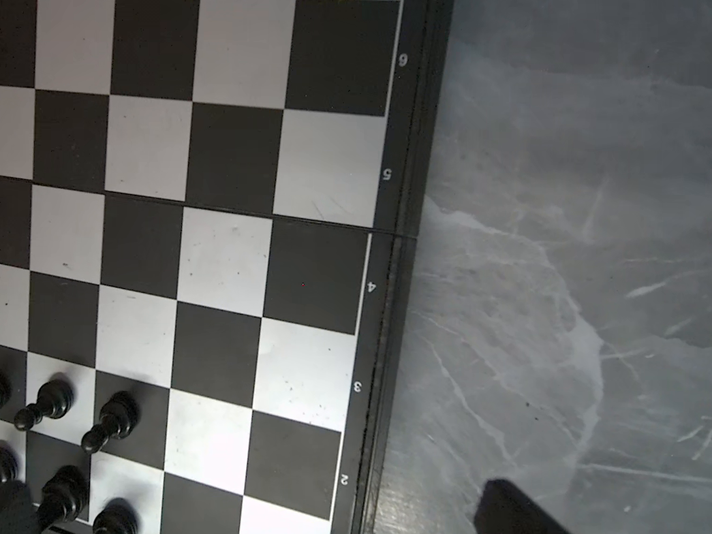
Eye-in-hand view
Seen from the camera, the spot at pixel (574, 75) lies at a depth of 17.5 centimetres.
Along the camera's viewing axis, the spot at pixel (612, 142) is 17.9 centimetres out.
The straight-line distance between the spot at pixel (612, 142) and the spot at pixel (574, 75) is 2.5 centimetres.
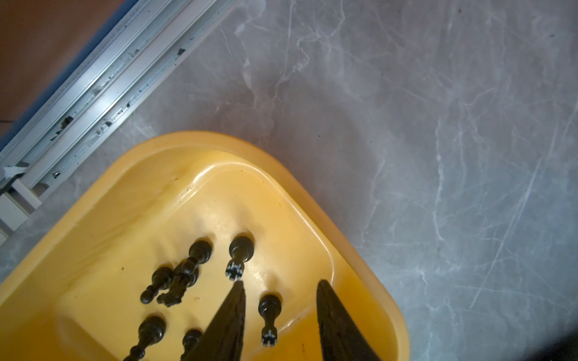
Seen from the camera, the spot at pixel (280, 177) lies at a depth of 7.6 centimetres.
Along the camera's viewing axis, the spot at pixel (299, 91) is 13.4 centimetres out.
The straight-line distance between the spot at pixel (54, 17) and the spot at pixel (280, 177) is 22.4 centimetres.
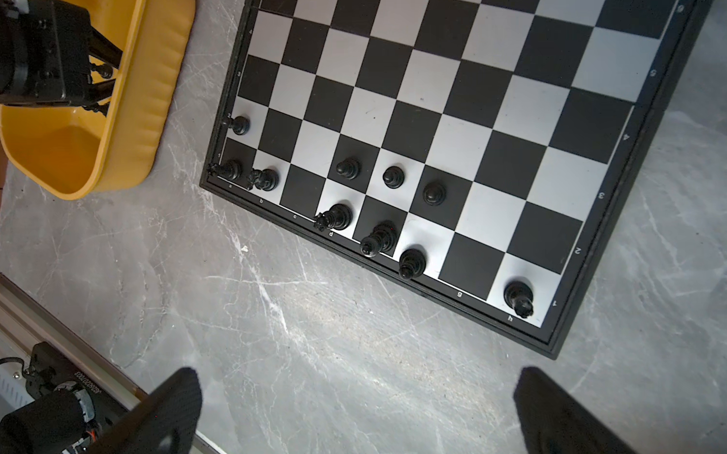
Seen from the camera, the spot at pixel (415, 201) lies at a depth of 24.3 centimetres.
Along the camera's viewing axis, the spot at pixel (654, 35) is 18.9 centimetres out.
The straight-line distance between the spot at pixel (141, 23) and the spot at pixel (654, 35) is 37.4 centimetres.
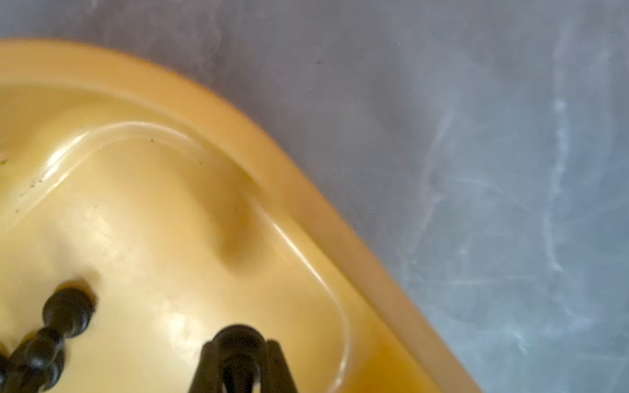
Seen from the camera, the spot at pixel (34, 258) lies at a depth of 10.9 centimetres.
Along the camera's viewing axis, the spot at pixel (465, 167) is 13.8 centimetres out.
The straight-line distance between the spot at pixel (465, 167) and the spot at pixel (467, 347) is 7.0 centimetres.
